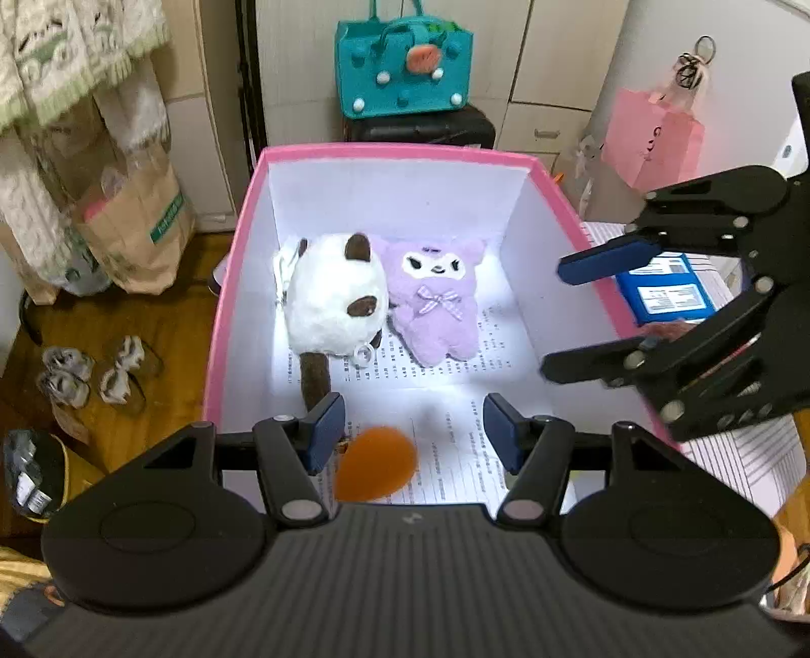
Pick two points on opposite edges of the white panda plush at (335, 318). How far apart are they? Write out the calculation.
Physical span ~ 6.6 cm
Edges: (287, 327), (387, 310)
Span in the image = sqrt((387 - 287)**2 + (327 - 310)**2) = 101 px
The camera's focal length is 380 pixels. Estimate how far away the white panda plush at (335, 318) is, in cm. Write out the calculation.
Depth = focal length * physical span / span in the image = 380 * 6.6 / 101 = 24.8 cm
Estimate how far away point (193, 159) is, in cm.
98.8
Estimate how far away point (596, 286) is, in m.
0.208
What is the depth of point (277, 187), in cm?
26.0
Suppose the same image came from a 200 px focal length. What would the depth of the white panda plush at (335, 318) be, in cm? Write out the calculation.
Depth = focal length * physical span / span in the image = 200 * 6.6 / 101 = 13.1 cm
